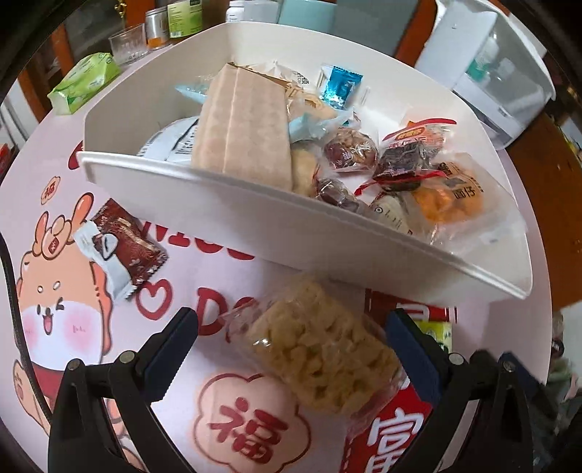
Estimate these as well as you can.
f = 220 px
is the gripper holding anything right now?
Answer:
No, the fingers are open on either side of a tan, lumpy wrapped snack and don't appear to be gripping it.
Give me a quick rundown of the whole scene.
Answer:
A white bin full of wrapped snacks sits on a table with a pale cover printed with cartoon animals and red lettering. A few packets lie loose in front of it, including a large tan, lumpy one in clear wrap. Two black gripper fingers reach in from the bottom, and there are bottles and other clutter in the background.
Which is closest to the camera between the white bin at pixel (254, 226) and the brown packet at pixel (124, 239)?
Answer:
The white bin, it seems.
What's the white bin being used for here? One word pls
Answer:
Storage
